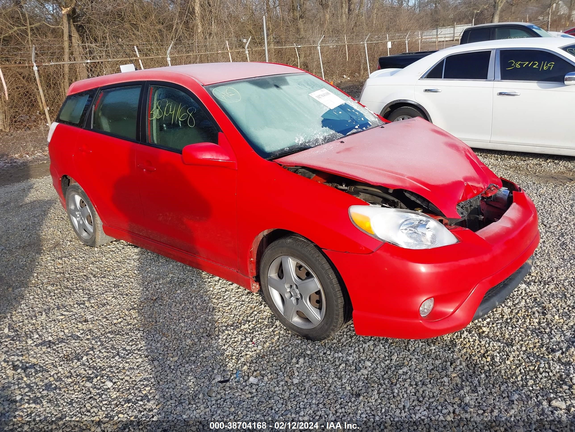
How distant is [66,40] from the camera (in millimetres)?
13469

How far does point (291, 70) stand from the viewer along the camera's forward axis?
418 centimetres

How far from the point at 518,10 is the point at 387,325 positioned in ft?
198

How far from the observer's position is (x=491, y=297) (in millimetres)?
2664

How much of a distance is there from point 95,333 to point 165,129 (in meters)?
1.65

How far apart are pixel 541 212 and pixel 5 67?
12.2m

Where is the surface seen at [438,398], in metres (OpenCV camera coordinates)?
(0.82, 1.00, 2.48)

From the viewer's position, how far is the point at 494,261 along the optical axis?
2.63 meters

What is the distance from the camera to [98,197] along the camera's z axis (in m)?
4.40

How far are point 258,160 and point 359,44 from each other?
67.7ft

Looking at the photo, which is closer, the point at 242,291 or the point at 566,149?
the point at 242,291

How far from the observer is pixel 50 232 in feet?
18.0

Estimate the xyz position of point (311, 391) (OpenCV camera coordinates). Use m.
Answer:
(0.14, 1.02, 2.62)

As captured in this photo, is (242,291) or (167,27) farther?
(167,27)

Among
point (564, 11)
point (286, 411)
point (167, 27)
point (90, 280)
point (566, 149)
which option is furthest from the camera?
point (564, 11)

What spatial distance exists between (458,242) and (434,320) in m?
0.47

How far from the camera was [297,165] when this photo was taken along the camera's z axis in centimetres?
287

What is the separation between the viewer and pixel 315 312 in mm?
2906

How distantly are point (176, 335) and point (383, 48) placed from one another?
23.2 metres

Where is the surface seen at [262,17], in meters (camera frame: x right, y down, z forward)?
(-0.98, -7.82, 17.88)

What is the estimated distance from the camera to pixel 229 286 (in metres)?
3.89

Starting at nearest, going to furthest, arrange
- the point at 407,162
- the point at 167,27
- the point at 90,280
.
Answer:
the point at 407,162
the point at 90,280
the point at 167,27

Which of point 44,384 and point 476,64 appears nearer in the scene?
point 44,384
